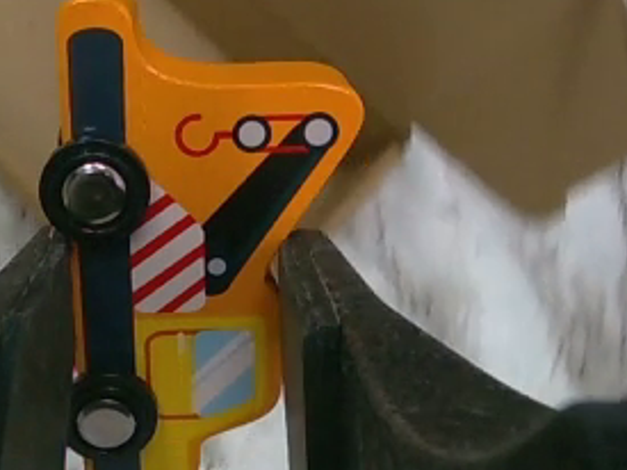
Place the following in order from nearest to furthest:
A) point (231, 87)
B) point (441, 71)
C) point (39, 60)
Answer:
point (231, 87), point (441, 71), point (39, 60)

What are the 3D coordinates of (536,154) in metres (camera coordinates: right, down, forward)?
(0.065, -0.024, 0.268)

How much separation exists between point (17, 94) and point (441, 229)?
0.550ft

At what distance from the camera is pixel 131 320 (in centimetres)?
14.1

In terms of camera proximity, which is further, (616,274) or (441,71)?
(616,274)

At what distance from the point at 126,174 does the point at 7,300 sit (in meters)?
0.030

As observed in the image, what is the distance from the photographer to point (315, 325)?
10.4 cm

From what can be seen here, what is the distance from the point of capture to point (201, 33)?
33.3 cm

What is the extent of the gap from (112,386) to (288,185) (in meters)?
0.042

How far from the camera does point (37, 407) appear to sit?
0.102 metres

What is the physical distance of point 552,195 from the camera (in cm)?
27.2

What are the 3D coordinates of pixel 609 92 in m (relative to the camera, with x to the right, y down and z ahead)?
(0.078, -0.038, 0.244)

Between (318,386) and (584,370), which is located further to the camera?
(584,370)

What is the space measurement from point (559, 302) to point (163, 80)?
26.9cm

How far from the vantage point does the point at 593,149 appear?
25.5 cm

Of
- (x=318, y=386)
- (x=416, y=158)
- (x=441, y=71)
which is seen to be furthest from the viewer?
(x=416, y=158)

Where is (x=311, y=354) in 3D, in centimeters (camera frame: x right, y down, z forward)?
(0.0, 1.3, 10.3)

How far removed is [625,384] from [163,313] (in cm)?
27.3

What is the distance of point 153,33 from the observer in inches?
12.93

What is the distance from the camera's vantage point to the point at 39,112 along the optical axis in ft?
1.026

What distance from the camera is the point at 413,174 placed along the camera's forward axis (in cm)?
35.3

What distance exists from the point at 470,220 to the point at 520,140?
0.299 feet

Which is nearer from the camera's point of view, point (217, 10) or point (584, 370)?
point (217, 10)
